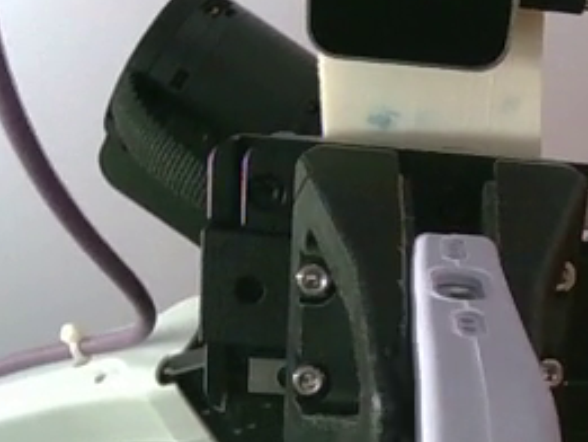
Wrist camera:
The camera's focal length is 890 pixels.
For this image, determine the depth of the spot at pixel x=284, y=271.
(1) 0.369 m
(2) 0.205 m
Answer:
(2) 0.205 m
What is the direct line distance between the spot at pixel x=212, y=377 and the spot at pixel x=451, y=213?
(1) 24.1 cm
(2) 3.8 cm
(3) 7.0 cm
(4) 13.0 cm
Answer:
(3) 7.0 cm
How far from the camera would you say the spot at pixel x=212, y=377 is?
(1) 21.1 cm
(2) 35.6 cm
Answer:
(1) 21.1 cm
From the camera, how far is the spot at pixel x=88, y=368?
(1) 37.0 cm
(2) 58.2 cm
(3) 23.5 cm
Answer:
(1) 37.0 cm
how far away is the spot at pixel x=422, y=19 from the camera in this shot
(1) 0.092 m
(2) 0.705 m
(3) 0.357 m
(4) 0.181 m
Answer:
(4) 0.181 m
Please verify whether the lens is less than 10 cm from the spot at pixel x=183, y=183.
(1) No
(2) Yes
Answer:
(1) No
